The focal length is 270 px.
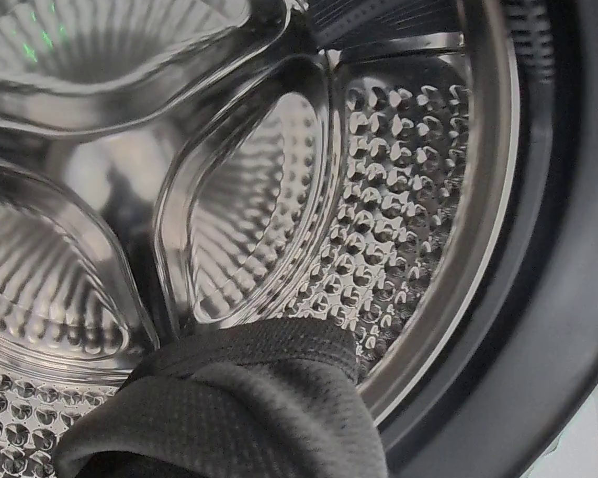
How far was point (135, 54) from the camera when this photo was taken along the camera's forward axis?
0.547ft

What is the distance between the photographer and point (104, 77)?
0.158 meters

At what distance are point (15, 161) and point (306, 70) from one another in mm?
292

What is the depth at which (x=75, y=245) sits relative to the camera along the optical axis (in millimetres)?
179

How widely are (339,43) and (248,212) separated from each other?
19.8 centimetres

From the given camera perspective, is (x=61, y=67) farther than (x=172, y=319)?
No

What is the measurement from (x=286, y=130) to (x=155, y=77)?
0.156m

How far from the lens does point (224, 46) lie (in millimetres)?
220

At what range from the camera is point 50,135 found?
5.68 inches

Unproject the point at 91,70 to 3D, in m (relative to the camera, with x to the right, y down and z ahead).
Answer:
(-0.146, -0.135, 0.150)

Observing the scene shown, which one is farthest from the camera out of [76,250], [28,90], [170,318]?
[170,318]

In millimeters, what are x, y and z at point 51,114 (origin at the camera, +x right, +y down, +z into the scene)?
(-176, -102, 142)

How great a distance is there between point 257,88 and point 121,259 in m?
0.211

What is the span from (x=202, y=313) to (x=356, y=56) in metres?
0.332

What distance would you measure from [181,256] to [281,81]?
0.685 ft

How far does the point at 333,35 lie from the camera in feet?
0.748

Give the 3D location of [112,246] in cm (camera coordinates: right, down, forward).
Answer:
(-15.9, 0.3, 19.8)

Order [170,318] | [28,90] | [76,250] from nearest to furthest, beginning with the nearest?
[28,90] → [76,250] → [170,318]

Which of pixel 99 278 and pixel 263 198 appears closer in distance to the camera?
pixel 99 278

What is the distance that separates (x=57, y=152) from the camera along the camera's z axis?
15.1cm

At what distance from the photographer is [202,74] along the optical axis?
209 millimetres

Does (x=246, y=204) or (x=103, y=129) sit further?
(x=246, y=204)

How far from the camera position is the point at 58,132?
147 millimetres
